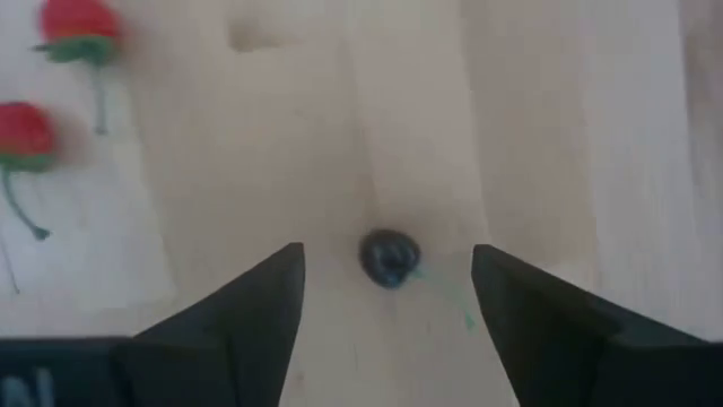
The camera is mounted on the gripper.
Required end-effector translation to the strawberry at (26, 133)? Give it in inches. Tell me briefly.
Travel 5.3 inches left, 1.3 inches up and 1.6 inches forward.

